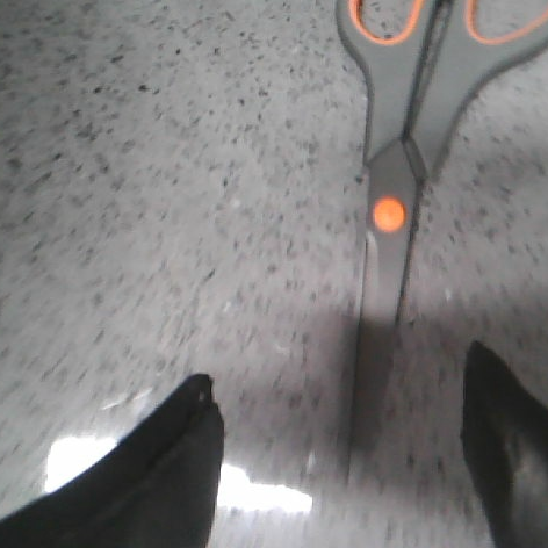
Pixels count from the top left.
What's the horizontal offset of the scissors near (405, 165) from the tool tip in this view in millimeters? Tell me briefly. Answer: 19 millimetres to the right, approximately.
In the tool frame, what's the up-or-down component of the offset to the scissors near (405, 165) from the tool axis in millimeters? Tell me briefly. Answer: Roughly 34 millimetres up.
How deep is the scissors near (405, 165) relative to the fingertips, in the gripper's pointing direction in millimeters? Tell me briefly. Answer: 81 millimetres along the approach axis.
